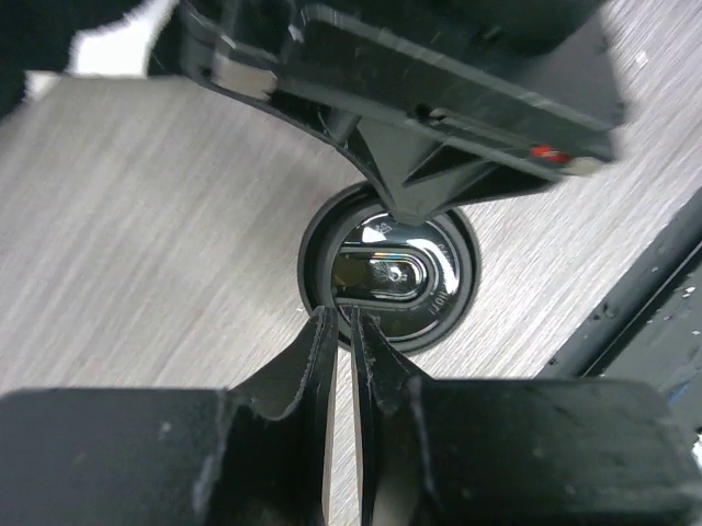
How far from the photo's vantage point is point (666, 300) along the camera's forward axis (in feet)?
1.055

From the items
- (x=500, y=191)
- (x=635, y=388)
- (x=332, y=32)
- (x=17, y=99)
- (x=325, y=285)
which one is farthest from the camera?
(x=17, y=99)

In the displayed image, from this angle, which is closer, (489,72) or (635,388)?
(635,388)

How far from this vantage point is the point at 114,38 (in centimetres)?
23.2

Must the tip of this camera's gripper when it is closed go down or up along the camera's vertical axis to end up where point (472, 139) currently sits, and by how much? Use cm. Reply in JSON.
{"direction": "up", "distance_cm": 4.7}

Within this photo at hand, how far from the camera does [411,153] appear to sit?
0.449 ft

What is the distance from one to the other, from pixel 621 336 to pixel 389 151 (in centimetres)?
29.6

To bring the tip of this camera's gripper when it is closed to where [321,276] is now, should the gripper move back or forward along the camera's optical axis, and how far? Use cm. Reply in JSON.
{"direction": "forward", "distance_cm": 3.9}

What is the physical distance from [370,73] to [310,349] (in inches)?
2.44

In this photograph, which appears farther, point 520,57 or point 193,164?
point 193,164

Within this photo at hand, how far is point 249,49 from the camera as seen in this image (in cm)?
6.6

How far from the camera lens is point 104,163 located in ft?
0.893

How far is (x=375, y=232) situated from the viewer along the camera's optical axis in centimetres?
19.0

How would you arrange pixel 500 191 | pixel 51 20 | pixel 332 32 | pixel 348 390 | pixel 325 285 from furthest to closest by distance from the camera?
pixel 348 390, pixel 51 20, pixel 325 285, pixel 500 191, pixel 332 32

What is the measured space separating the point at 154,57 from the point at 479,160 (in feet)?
0.682

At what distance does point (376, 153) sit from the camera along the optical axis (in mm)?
135

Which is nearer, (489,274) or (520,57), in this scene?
(520,57)

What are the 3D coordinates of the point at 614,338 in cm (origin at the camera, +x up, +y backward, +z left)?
(-5.8, -34.3, -21.1)

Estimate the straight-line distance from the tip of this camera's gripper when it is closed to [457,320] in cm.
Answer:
7.8

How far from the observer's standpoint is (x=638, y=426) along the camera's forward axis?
33mm

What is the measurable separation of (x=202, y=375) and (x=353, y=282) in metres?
0.171

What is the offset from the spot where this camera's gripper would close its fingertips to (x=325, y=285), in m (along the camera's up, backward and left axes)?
(0.009, -0.039, 0.008)

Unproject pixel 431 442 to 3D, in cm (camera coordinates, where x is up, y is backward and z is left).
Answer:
(-1.4, -3.3, -0.6)

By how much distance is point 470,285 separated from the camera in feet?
0.663

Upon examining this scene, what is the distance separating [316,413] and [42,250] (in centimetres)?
29.1

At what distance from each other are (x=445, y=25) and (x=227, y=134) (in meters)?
0.226

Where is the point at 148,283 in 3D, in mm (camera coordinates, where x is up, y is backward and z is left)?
(-12, -290, 138)
